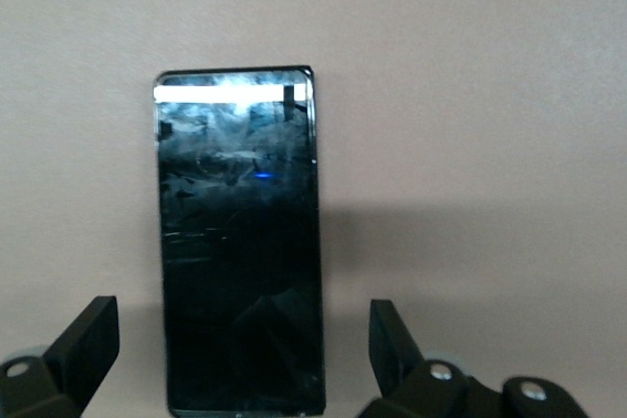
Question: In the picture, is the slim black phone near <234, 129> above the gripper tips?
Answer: yes

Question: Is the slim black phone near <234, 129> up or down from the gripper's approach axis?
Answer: up

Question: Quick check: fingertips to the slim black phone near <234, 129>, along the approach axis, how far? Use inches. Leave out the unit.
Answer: 1.4

